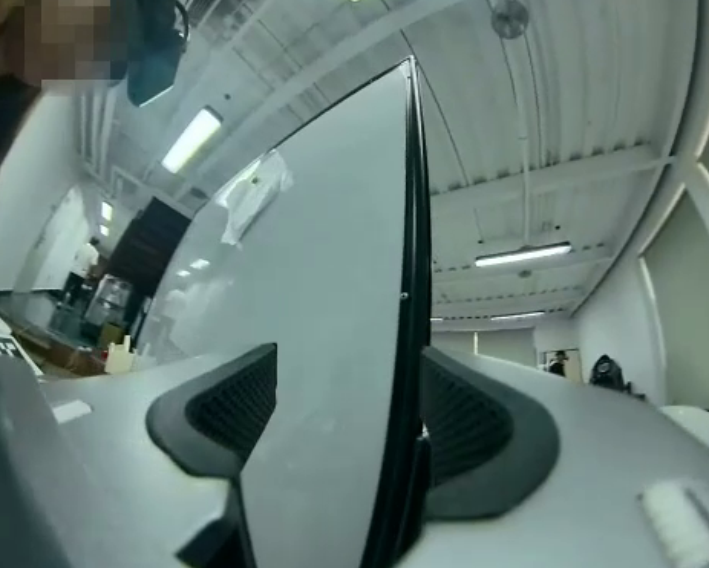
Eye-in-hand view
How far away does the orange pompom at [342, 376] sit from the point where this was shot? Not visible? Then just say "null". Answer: null
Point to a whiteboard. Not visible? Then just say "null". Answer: [323, 310]
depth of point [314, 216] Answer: It's about 10.8 inches away.
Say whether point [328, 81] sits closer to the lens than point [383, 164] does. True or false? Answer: false
